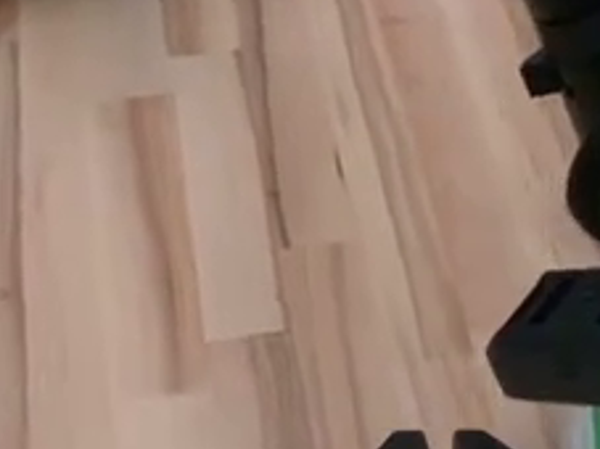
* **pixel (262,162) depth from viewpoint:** 20.7 inches
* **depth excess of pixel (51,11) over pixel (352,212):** 3.8 inches
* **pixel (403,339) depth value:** 18.0 inches
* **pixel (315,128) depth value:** 21.3 inches
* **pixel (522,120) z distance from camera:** 21.4 inches
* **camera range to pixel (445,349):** 17.8 inches
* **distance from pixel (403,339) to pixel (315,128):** 6.0 inches
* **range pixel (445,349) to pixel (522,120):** 6.8 inches
